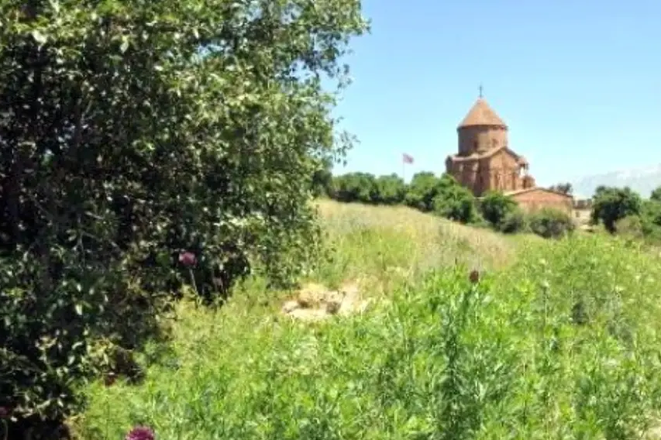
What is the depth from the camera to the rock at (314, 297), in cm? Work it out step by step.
Opposite edges: (296, 296), (328, 296)
Real size parallel to the image plane ≈ 35.9 cm
Size in the image = 328 - 296 = 32 px
Focal length ≈ 720 px
Distance from the camera = focal length × real size / size in the image = 720 × 35.9 / 32 = 807.8 cm
